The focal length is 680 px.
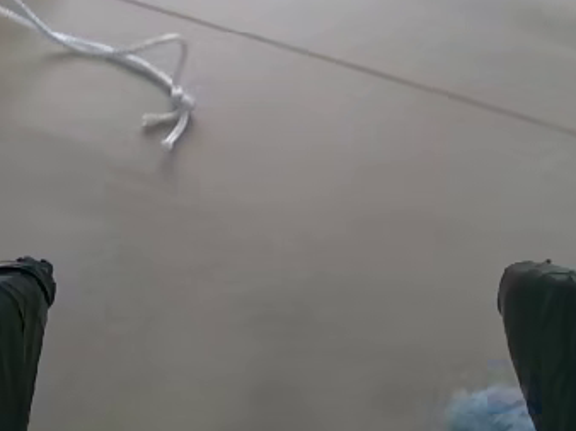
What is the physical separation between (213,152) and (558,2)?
0.810 feet

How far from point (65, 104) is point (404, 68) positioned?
0.144 meters

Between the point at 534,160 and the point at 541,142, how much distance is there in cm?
1.4

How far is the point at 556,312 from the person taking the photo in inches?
3.57

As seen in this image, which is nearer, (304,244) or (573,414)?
(573,414)

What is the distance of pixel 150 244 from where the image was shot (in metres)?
0.195

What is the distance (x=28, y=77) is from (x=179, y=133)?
0.066 m

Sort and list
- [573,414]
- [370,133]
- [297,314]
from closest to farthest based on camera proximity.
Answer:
[573,414] < [297,314] < [370,133]

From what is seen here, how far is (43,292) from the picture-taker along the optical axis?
0.319ft

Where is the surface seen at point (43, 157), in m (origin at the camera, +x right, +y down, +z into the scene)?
(-0.081, -0.019, 0.216)

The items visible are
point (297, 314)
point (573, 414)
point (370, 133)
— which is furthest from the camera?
point (370, 133)

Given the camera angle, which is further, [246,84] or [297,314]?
[246,84]

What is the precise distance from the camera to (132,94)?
248 millimetres

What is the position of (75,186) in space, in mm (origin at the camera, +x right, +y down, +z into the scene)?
(-68, -9, 208)

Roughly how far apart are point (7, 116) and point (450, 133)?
16.5cm

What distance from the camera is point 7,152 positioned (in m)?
0.215

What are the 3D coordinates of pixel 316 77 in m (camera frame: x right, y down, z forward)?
(0.010, -0.056, 0.282)

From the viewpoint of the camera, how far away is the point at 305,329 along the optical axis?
0.182m

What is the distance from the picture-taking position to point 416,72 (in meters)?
0.298

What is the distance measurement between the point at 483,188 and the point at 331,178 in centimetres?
5.6

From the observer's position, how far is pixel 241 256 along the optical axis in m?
0.198

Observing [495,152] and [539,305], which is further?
[495,152]

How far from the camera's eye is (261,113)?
0.836 ft
